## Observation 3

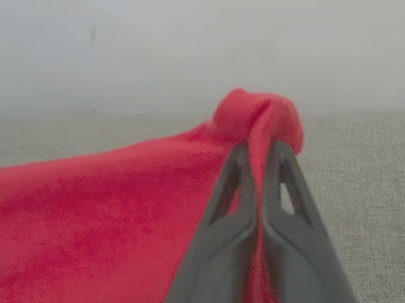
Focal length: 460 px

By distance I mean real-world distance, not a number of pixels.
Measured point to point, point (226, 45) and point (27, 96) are 22.8cm apart.
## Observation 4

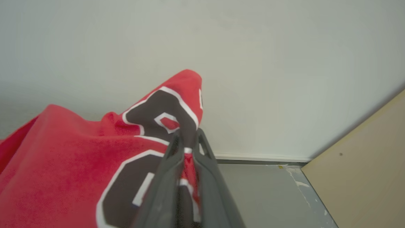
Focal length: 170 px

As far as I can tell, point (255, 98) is 49.1cm from the camera.
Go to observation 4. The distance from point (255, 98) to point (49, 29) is 47.5cm.
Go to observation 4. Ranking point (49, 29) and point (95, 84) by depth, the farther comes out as point (95, 84).
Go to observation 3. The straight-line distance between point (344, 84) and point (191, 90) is 15.4cm.
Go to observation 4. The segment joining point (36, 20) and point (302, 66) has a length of 56.7cm.
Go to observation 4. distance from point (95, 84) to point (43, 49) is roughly 10.5cm
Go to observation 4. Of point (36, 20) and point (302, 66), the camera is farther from point (302, 66).
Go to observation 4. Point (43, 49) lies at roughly 31.3cm from the camera.
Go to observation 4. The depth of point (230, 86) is 45.1cm.
